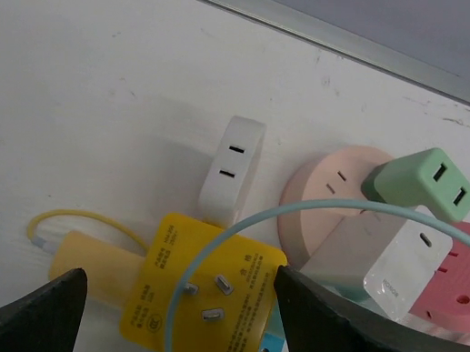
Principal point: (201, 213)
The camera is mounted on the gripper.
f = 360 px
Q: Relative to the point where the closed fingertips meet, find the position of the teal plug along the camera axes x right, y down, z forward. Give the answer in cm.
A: (12.7, -4.3, 3.9)
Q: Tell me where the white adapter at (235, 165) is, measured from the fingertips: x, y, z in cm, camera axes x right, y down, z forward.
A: (2.3, -4.6, 0.9)
